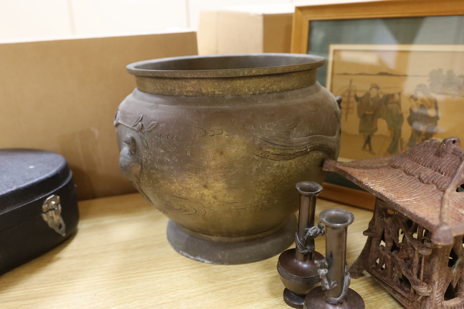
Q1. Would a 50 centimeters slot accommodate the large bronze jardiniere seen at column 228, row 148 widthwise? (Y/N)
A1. Y

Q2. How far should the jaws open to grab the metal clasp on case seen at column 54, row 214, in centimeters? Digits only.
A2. 2.8

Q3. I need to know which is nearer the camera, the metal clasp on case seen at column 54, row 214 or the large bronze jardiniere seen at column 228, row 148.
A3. large bronze jardiniere

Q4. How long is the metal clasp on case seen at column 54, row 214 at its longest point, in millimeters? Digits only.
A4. 58

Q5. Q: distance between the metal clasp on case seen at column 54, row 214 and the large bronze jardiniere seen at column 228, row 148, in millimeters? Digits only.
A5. 298

